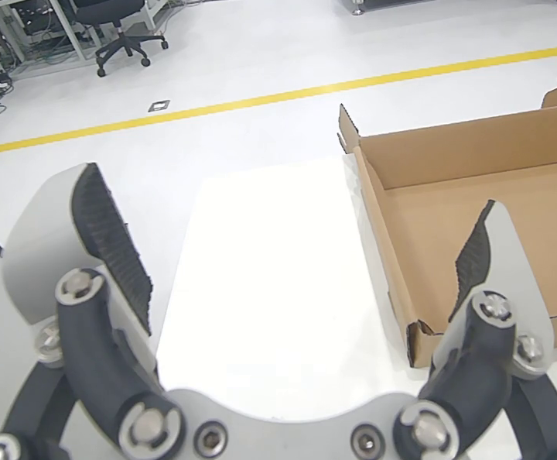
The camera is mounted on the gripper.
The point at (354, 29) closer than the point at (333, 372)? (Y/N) N
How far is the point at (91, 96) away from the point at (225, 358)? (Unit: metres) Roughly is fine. Around 2.8 m, point to point.
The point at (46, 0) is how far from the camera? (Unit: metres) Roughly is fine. 3.2 m, roughly.
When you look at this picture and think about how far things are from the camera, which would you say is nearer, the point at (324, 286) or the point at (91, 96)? the point at (324, 286)
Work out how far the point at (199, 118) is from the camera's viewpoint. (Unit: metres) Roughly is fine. Roughly 2.1 m from the viewpoint.
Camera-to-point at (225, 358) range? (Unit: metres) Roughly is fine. It's about 0.3 m away.
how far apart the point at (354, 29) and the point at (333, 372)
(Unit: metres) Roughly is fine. About 2.8 m apart.
